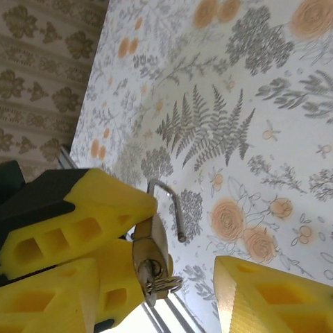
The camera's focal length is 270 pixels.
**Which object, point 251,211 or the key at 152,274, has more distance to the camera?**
point 251,211

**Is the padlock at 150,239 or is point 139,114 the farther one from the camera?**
point 139,114

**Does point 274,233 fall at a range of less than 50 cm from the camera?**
yes

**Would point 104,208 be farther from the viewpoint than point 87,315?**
yes

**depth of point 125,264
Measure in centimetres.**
12.8

